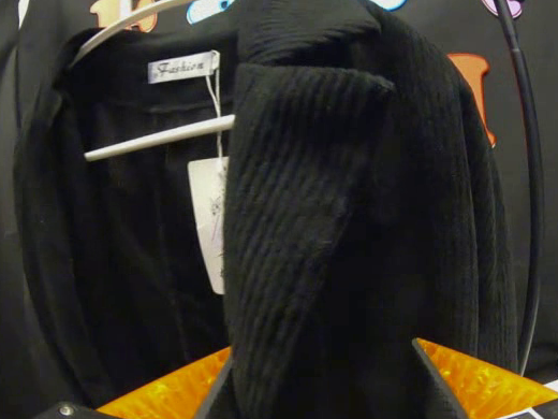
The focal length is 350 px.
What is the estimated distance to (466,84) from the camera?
12.6cm

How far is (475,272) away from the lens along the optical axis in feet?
0.44

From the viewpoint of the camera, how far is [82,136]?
232mm

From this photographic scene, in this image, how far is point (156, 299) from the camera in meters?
0.24

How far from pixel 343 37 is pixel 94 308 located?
0.872 ft

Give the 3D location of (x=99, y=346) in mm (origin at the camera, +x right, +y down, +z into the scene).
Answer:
(-151, 129, 233)

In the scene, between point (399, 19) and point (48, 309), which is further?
point (48, 309)

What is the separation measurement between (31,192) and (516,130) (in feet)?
3.63

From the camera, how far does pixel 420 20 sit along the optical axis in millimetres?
798

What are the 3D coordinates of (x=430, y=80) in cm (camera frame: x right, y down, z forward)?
(6.3, -6.1, 12.3)

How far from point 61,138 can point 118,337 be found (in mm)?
182

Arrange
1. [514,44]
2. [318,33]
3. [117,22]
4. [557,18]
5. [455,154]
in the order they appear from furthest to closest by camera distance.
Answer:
1. [557,18]
2. [514,44]
3. [117,22]
4. [455,154]
5. [318,33]

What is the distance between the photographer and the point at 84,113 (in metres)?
0.23

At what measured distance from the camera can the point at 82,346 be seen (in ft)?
0.73

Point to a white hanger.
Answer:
[159, 136]

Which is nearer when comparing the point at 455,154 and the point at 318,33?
the point at 318,33

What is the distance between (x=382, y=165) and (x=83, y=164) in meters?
0.21

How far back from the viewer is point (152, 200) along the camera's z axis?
22.9cm
